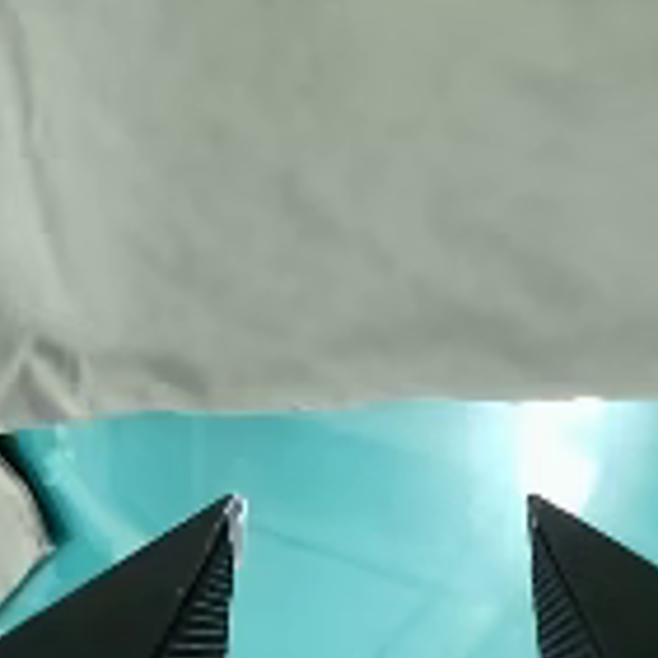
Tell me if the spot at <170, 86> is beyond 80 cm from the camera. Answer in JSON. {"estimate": false}
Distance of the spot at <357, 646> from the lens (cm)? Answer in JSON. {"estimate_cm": 37.9}
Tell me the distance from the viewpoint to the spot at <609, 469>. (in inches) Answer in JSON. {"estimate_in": 12.4}
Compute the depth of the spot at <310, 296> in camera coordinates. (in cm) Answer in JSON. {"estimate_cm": 34.9}
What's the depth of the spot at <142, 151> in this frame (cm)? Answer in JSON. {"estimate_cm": 37.0}
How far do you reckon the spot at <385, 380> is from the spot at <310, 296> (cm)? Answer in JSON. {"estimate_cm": 3.7}
